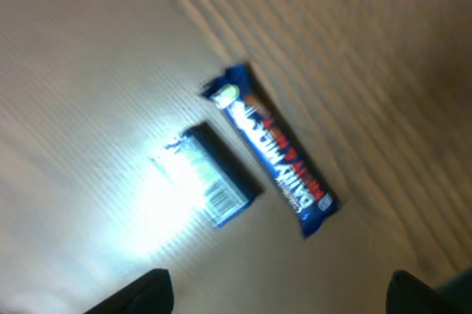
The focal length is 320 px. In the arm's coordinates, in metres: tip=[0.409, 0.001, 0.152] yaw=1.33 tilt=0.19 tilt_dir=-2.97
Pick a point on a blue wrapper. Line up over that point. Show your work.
Blue wrapper: at (238, 97)
Spot straight below the gripper: (290, 168)
Error right in the picture ~ -0.038 m
Error up in the picture ~ 0.049 m
Picture right, in the arm's axes = (cos(yaw), sin(yaw)) = (cos(1.33), sin(1.33)) = (0.238, 0.971)
Picture up, in the arm's axes = (-sin(yaw), cos(yaw)) = (-0.971, 0.238)
Move = error right * picture right + error up * picture up = -0.038 * (0.238, 0.971) + 0.049 * (-0.971, 0.238) = (-0.057, -0.025) m
Goal = tip + move = (0.409, 0.001) + (-0.057, -0.025) = (0.352, -0.024) m
Length of the move = sqrt((-0.057)**2 + (-0.025)**2) = 0.062 m
Lined up before moving (within 0.02 m)? 0.062 >= 0.02, so no
